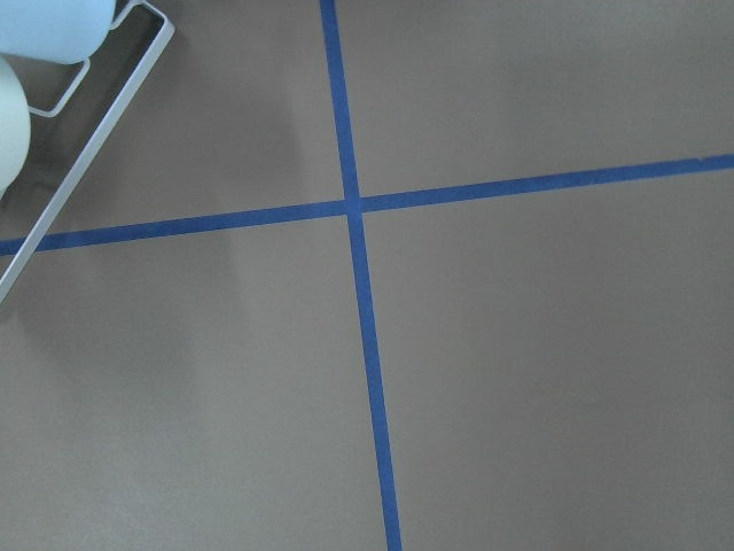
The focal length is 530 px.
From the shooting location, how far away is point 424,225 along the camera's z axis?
1.203 feet

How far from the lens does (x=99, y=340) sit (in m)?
0.37

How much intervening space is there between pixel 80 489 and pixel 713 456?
0.45 meters

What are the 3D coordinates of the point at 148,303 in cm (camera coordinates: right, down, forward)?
(-15.0, 1.7, 36.6)

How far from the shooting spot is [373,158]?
36.2cm

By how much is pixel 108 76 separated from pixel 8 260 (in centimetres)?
14.2

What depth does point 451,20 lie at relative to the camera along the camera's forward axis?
35.4 centimetres

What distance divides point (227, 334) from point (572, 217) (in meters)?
0.25

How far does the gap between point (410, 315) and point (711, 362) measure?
22.1 cm

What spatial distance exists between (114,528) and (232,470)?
0.308 feet

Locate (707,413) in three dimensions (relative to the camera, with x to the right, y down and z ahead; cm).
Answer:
(24.6, 9.8, 38.5)

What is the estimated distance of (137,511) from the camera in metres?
0.38

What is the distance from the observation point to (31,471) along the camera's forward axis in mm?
370

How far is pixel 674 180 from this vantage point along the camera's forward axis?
36.9cm

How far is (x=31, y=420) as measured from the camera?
1.206 ft

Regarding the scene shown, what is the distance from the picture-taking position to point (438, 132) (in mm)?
361

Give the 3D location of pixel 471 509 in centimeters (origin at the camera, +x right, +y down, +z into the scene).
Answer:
(7.5, 16.6, 38.5)

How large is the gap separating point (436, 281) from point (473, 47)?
158 mm
